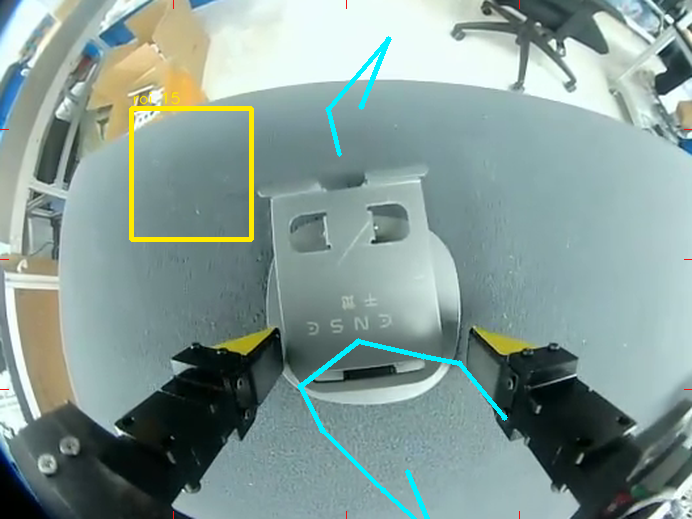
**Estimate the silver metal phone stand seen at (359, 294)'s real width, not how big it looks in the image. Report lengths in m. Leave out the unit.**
0.086

